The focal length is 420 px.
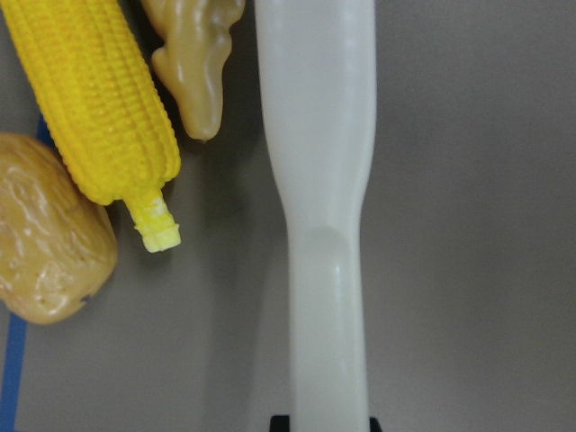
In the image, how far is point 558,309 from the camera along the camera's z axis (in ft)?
0.734

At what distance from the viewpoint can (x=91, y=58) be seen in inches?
6.57

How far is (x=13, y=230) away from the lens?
167 millimetres

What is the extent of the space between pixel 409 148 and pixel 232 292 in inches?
4.72

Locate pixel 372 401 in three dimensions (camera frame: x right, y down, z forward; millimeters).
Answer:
(46, 103, 229)

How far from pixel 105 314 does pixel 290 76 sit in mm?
170

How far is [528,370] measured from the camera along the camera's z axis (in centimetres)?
22.7

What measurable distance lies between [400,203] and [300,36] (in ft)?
0.392

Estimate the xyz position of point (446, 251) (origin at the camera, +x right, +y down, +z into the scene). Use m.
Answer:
(0.084, 0.020, 0.221)

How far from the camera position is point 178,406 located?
0.752 feet

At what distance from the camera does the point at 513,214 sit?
0.219 meters

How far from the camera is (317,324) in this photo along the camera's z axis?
12.2 centimetres

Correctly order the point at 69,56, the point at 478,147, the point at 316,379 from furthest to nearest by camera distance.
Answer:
the point at 478,147
the point at 69,56
the point at 316,379

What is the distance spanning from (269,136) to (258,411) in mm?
167

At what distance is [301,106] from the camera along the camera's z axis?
0.124 metres

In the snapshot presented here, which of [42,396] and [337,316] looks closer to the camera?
[337,316]

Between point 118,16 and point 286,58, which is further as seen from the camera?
point 118,16

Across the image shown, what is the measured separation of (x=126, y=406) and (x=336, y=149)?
194 mm

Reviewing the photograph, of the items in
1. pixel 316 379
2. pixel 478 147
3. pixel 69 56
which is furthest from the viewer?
pixel 478 147

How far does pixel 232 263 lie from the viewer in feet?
0.726

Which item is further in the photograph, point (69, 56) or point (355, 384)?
point (69, 56)

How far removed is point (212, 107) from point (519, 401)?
0.225 meters

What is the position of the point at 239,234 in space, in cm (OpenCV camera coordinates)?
(-2.6, 1.0, 21.9)
